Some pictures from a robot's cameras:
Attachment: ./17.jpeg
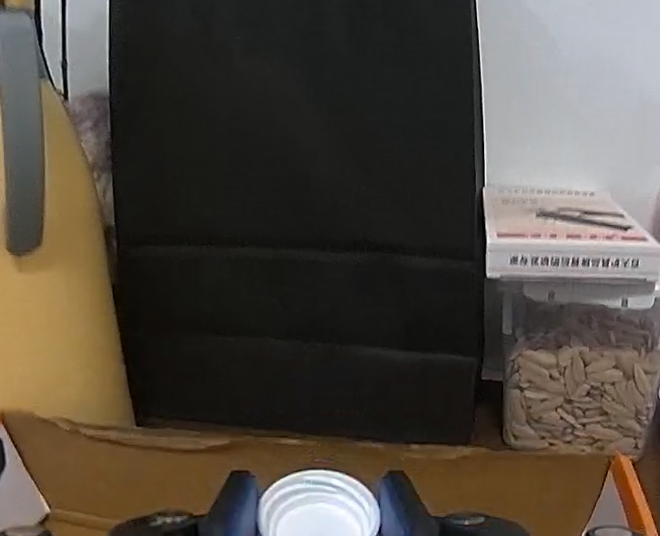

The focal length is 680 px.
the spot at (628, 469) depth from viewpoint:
0.260 metres.
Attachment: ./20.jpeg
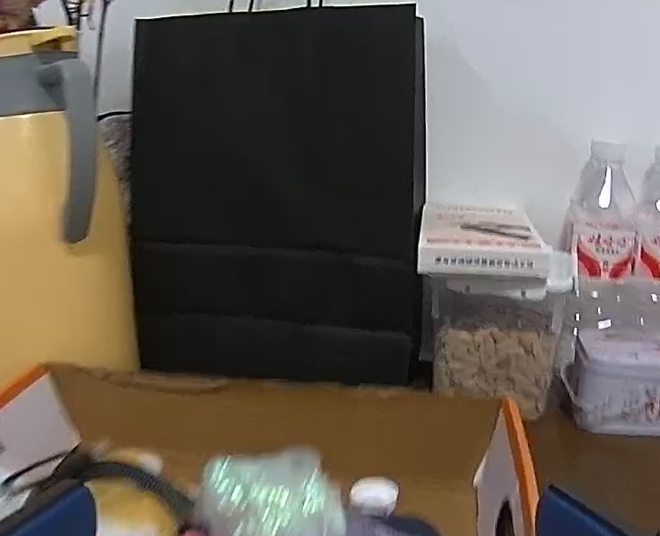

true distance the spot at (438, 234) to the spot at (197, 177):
0.209 metres.
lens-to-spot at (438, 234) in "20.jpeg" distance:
0.508 metres.
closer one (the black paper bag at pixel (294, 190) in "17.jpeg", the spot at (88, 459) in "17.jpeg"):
The spot at (88, 459) in "17.jpeg".
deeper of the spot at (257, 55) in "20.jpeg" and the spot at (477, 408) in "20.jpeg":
The spot at (257, 55) in "20.jpeg".
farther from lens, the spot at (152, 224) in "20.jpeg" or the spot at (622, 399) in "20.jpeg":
The spot at (152, 224) in "20.jpeg".
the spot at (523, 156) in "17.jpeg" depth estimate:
0.488 metres.
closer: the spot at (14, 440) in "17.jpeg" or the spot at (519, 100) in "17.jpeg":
The spot at (14, 440) in "17.jpeg".
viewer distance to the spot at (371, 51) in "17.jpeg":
0.388 metres.
